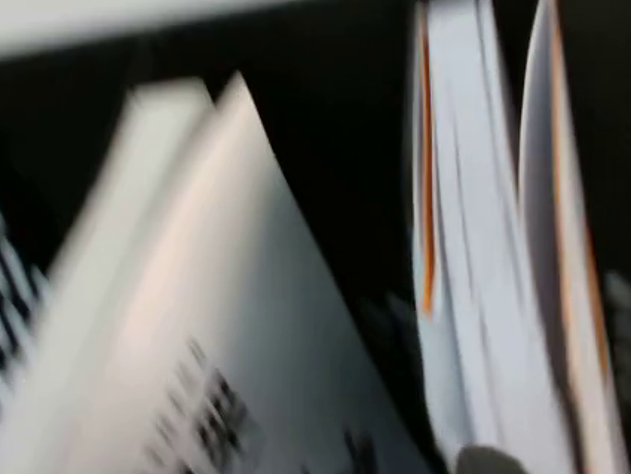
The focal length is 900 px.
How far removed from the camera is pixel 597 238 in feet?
1.047

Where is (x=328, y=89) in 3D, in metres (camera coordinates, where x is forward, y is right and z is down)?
(0.271, 0.004, -0.044)

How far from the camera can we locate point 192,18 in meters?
0.261

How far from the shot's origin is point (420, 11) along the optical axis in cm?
24.6

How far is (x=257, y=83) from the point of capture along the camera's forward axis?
0.893 ft

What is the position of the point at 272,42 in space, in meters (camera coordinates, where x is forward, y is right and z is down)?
(0.261, -0.012, -0.056)

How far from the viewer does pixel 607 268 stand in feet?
1.083

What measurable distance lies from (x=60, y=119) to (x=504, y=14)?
0.463ft

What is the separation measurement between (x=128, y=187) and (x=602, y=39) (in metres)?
0.138

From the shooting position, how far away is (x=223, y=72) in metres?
0.270

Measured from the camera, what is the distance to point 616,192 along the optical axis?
0.303 metres

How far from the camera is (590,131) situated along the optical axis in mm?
285

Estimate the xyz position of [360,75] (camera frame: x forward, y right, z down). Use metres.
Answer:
(0.266, 0.013, -0.047)

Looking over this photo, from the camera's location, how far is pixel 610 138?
11.31 inches
